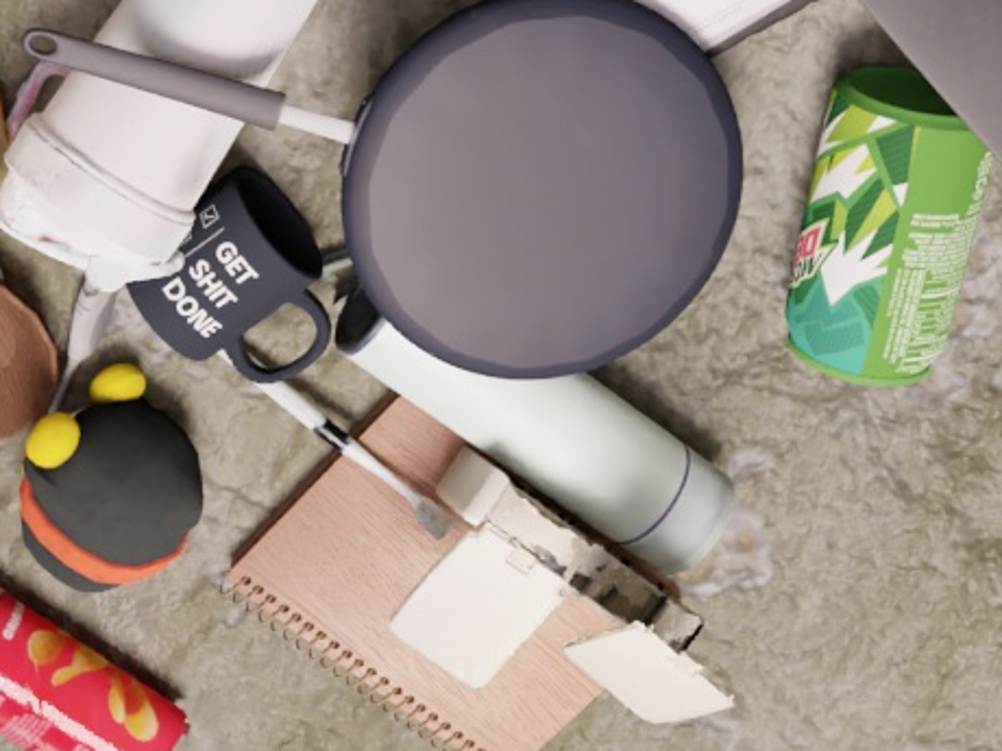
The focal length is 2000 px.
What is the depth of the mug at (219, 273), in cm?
102.8
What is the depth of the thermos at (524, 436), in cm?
104.5
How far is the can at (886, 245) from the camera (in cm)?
99.8
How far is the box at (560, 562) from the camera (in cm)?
99.8
